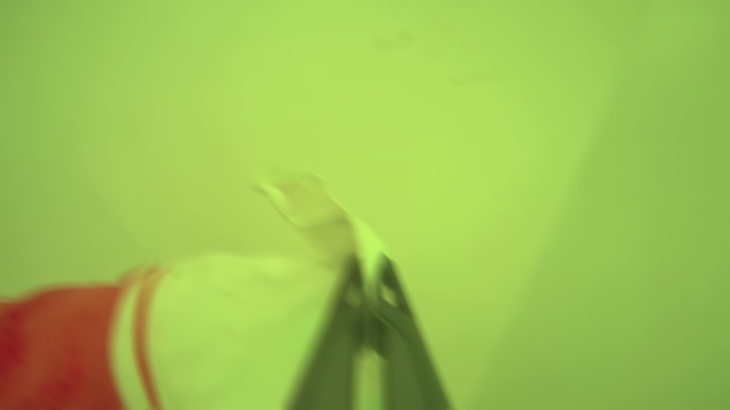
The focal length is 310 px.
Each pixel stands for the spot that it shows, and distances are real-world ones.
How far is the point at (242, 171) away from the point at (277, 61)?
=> 144 mm.
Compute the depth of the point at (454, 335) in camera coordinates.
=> 409 mm.
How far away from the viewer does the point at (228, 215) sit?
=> 371 mm.
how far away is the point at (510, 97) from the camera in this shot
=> 423 mm.
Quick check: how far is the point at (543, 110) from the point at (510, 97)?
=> 51 mm.
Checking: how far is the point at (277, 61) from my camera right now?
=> 389 mm.
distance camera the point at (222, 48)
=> 376 mm.
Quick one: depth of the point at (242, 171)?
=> 380 mm.
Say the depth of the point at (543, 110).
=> 427 mm.
